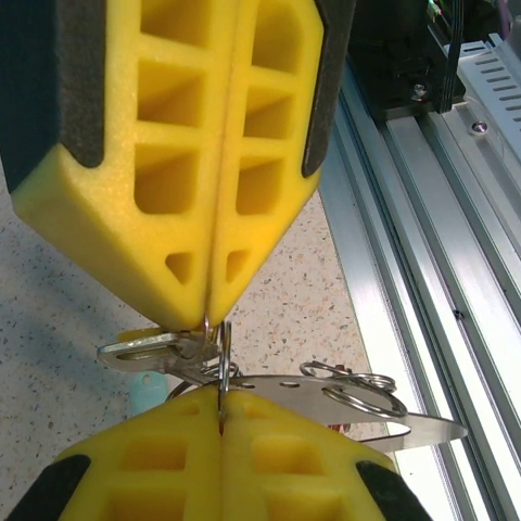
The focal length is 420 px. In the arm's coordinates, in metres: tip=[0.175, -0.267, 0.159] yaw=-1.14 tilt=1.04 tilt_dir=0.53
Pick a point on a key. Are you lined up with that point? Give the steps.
Key: pixel (143, 350)
Spot straight below the gripper: (274, 477)
Error right in the picture ~ -0.013 m
Error up in the picture ~ 0.009 m
Picture right, in the arm's axes = (cos(yaw), sin(yaw)) = (cos(-1.14), sin(-1.14)) = (0.418, -0.909)
Picture up, in the arm's axes = (-sin(yaw), cos(yaw)) = (0.909, 0.418)
Move = error right * picture right + error up * picture up = -0.013 * (0.418, -0.909) + 0.009 * (0.909, 0.418) = (0.003, 0.016) m
New position = tip + move = (0.175, -0.267) + (0.003, 0.016) = (0.178, -0.251) m
Distance to move = sqrt(0.003**2 + 0.016**2) = 0.016 m
Lined up (within 0.02 m)? 0.016 < 0.02, so yes
